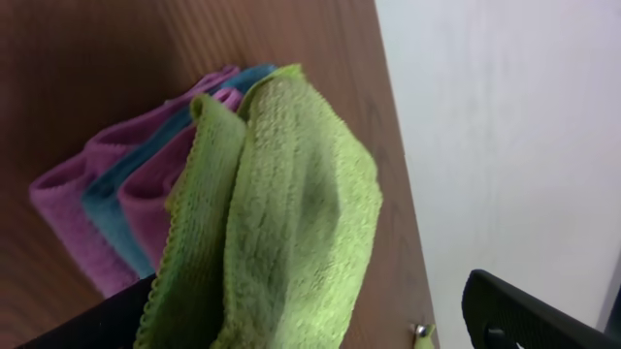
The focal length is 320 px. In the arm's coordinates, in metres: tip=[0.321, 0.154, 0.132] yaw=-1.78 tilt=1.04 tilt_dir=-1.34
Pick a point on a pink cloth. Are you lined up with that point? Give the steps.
Pink cloth: at (56, 188)
Going straight down, the gripper lands at: (141, 236)
Error right in the image ~ -0.022 m
Error up in the image ~ 0.023 m
Image right, in the arm's axes = (cos(yaw), sin(yaw)) = (cos(-1.78), sin(-1.78)) = (-0.208, -0.978)
Image up, in the arm's axes = (-sin(yaw), cos(yaw)) = (0.978, -0.208)
Move = error right * image right + error up * image up = -0.022 * (-0.208, -0.978) + 0.023 * (0.978, -0.208) = (0.027, 0.017) m
Target = tip + move = (0.321, 0.154) + (0.027, 0.017) = (0.348, 0.171) m
Distance to move = sqrt(0.027**2 + 0.017**2) = 0.032 m
Lined up (within 0.02 m)? 0.032 >= 0.02, so no
